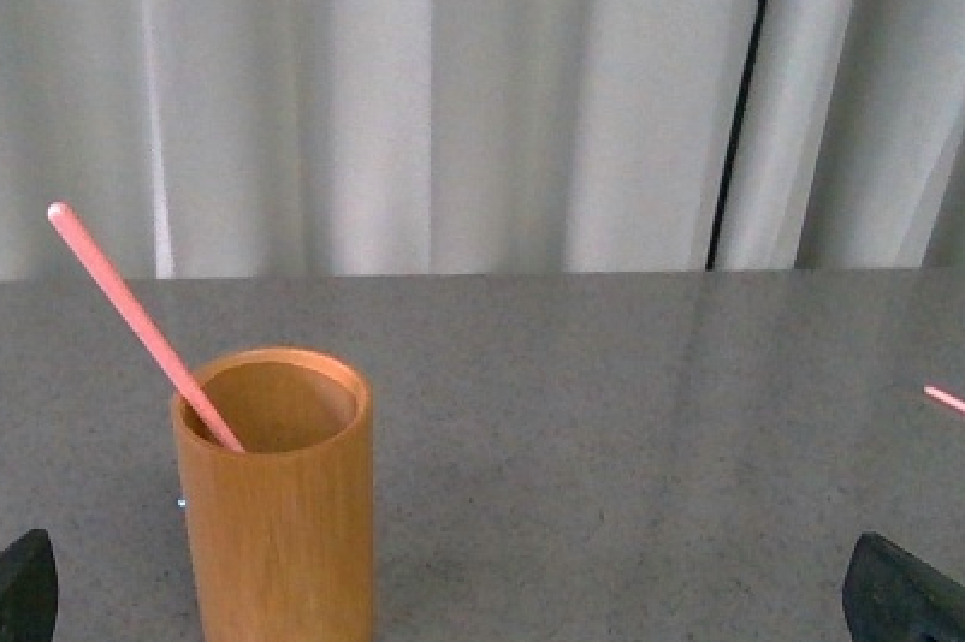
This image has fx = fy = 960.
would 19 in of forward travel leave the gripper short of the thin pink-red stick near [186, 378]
no

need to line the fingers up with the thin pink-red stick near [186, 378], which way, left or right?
left

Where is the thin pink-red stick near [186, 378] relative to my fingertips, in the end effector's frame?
left 2.9 in, down 5.0 in, forward 9.4 in

